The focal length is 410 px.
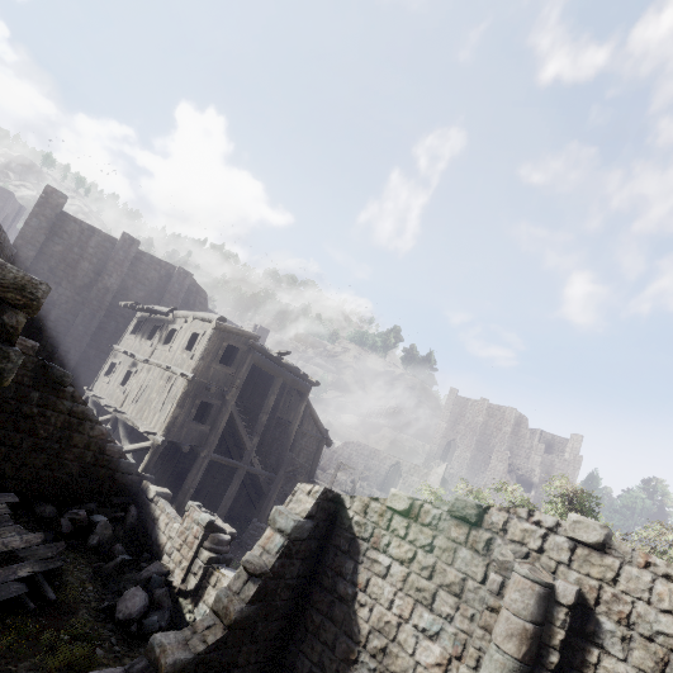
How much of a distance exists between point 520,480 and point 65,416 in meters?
57.3

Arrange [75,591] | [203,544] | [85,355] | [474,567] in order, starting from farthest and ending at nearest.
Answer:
[85,355]
[203,544]
[75,591]
[474,567]

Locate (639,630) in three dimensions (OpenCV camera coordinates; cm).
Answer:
(473, 462, 608)

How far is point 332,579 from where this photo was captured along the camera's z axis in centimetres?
926

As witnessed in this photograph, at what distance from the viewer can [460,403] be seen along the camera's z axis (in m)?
66.3

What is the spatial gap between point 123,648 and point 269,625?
3.59 metres

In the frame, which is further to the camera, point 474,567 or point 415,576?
point 415,576

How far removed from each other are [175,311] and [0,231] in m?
7.72

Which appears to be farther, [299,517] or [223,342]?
[223,342]

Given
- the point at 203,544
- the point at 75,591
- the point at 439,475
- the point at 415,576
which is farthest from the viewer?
the point at 439,475

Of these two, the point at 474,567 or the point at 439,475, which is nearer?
the point at 474,567

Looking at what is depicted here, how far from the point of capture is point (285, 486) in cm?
2460

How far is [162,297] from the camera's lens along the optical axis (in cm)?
3093

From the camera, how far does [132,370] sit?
67.9 feet

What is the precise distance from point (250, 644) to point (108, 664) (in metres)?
3.13

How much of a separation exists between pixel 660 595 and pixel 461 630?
334cm

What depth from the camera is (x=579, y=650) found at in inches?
250

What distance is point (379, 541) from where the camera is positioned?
356 inches

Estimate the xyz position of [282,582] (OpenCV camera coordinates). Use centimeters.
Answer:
(-125, 568, 891)

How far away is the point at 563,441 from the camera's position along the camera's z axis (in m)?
67.4

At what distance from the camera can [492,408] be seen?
64231mm

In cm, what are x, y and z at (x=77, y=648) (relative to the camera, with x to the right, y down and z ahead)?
(-544, 659, 800)

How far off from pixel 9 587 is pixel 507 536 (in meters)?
11.0
